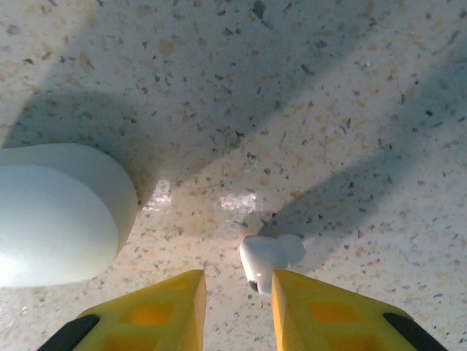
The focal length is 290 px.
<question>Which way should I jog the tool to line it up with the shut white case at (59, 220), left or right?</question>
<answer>Left!</answer>
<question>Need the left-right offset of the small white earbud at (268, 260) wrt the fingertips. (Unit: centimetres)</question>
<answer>1.0 cm to the right, roughly.</answer>
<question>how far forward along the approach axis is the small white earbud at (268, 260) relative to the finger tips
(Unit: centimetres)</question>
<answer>I'd say 0.9 cm.</answer>
